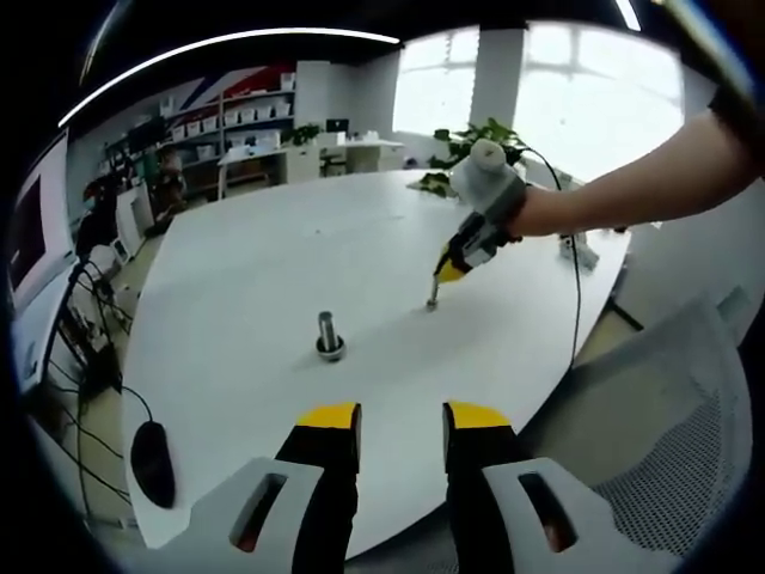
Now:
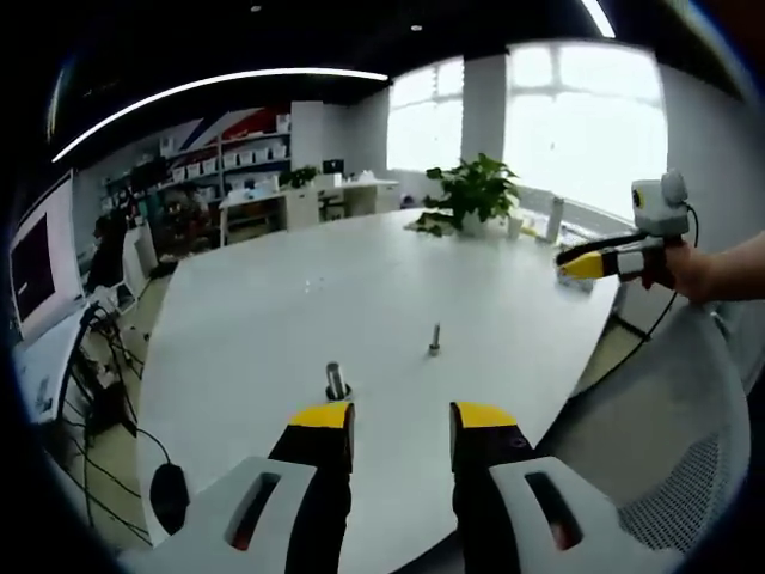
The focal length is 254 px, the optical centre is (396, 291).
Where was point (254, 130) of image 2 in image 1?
[256, 89]
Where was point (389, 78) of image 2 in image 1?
[400, 41]
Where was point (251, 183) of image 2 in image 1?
[252, 140]
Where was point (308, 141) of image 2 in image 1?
[313, 100]
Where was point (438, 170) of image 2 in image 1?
[446, 131]
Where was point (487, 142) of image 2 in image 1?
[497, 111]
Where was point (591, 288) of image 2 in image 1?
[593, 265]
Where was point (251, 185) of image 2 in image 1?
[252, 142]
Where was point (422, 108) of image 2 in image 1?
[433, 73]
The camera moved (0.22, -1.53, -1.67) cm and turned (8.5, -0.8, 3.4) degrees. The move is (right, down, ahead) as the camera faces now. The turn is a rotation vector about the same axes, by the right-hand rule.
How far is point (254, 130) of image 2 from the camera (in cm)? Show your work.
In image 1: (256, 89)
Lens distortion: too large to triangulate
Depth ≈ 391.0 cm
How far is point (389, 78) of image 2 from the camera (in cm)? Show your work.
In image 1: (400, 41)
Lens distortion: too large to triangulate
Depth ≈ 353.5 cm
